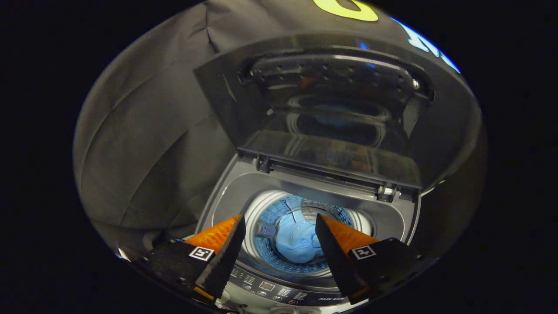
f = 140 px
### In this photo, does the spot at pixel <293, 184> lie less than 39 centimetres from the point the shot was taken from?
Yes.

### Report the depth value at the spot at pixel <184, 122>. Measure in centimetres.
I'd estimate 48.5 centimetres.

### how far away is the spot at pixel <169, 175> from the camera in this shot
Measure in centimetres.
About 52.5 centimetres from the camera.

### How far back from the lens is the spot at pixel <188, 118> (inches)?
Close to 19.2 inches.

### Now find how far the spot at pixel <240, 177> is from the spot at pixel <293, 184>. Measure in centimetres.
The distance is about 11.2 centimetres.

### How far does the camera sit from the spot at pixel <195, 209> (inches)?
I'd say 28.4 inches.

